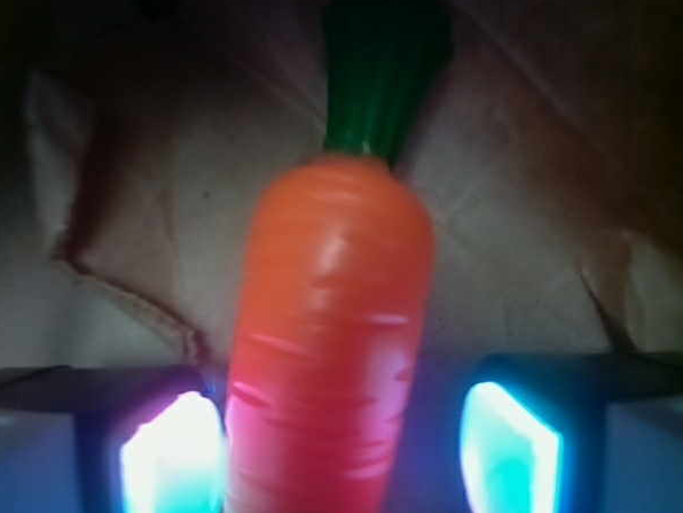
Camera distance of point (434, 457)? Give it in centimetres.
Around 7.3 centimetres.
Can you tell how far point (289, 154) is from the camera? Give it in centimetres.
Approximately 7.3 centimetres.
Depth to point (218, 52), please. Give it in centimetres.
Close to 7.0 centimetres.
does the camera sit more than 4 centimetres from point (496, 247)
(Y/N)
Y
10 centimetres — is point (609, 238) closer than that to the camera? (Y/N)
Y
